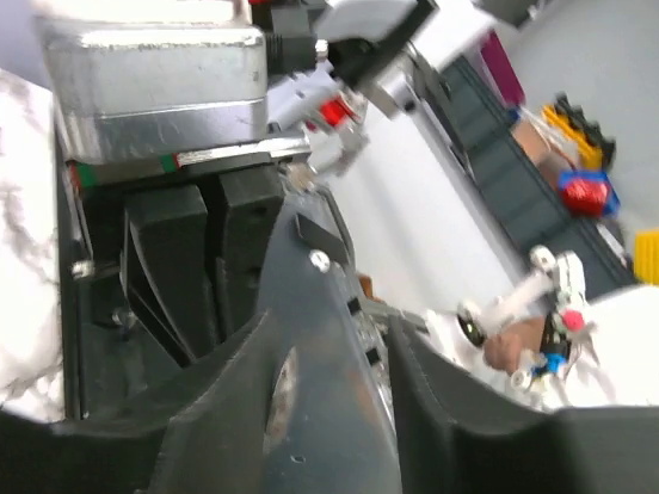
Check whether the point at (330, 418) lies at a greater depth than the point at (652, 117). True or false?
False
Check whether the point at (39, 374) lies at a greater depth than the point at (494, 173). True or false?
False
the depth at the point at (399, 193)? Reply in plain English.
Along the camera's viewing axis, the point at (399, 193) is 260 cm out.
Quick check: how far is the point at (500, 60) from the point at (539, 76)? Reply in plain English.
The vector from the point at (500, 60) to the point at (539, 76) has a length of 23 cm.
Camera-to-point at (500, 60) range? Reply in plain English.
Seen from the camera, the point at (500, 60) lies at a depth of 258 cm.
